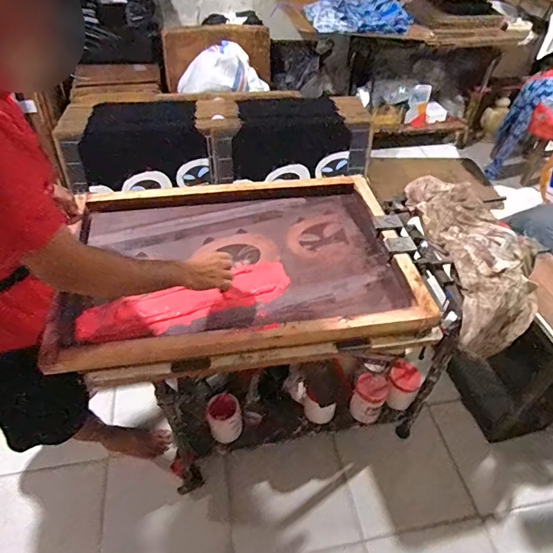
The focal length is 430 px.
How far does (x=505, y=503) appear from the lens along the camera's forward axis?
1464mm

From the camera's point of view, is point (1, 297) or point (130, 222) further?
point (130, 222)

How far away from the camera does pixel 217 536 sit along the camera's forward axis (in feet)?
4.55

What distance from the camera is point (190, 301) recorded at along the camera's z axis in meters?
1.04

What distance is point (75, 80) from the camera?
2.37 metres

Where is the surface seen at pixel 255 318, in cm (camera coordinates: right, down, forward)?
(-5.0, 9.9, 102.5)

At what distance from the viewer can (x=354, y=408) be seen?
4.588 ft

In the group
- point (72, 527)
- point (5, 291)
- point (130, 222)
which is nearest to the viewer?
point (5, 291)

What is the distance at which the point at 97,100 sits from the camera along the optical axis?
7.903 feet

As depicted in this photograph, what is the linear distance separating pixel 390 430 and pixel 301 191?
95.1 centimetres

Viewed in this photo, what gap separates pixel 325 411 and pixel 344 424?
0.288ft

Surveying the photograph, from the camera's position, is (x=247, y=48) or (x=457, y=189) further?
(x=247, y=48)

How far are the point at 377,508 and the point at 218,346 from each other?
950mm

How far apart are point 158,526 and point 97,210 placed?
1.04m

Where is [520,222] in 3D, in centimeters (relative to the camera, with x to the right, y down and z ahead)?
(95.6, -21.0, 168.7)

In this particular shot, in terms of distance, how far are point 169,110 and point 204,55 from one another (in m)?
0.36

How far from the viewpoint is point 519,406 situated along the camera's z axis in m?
1.43

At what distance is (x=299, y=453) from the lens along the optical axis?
1513mm

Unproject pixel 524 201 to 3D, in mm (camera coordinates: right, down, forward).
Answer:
(1463, -443, 2538)

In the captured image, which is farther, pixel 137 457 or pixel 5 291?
pixel 137 457

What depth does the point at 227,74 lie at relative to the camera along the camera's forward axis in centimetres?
235.6

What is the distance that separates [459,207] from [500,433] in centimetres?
86.5

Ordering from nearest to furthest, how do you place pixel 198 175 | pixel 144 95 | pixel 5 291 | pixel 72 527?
pixel 5 291
pixel 72 527
pixel 198 175
pixel 144 95
